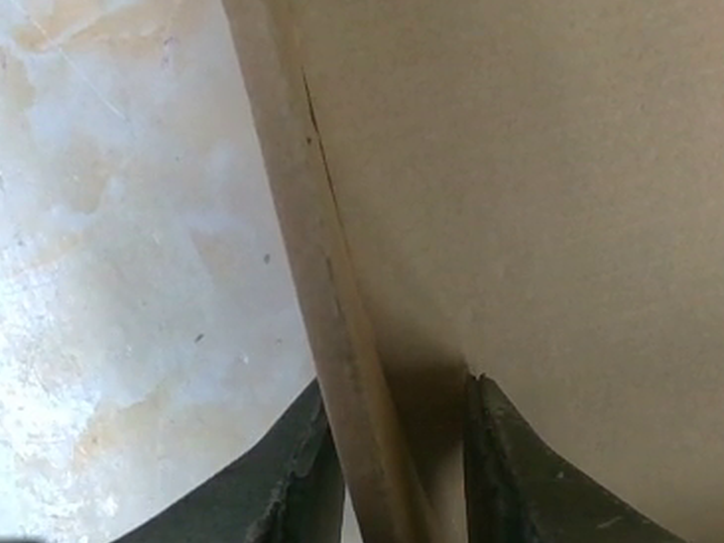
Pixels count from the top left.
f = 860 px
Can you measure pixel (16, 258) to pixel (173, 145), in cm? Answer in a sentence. Pixel (173, 145) lies at a distance from pixel (16, 258) of about 3.3 cm.
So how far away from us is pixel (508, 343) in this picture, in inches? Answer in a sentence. Measured from the camera, pixel (508, 343) is 5.9 in away.
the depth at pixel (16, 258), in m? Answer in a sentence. In this image, the depth of pixel (16, 258) is roughly 0.147 m.
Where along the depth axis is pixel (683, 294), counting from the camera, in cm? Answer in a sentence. In this image, the depth of pixel (683, 294) is roughly 14.8 cm.
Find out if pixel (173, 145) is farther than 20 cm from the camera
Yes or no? No.
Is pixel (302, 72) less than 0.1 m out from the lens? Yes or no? No.
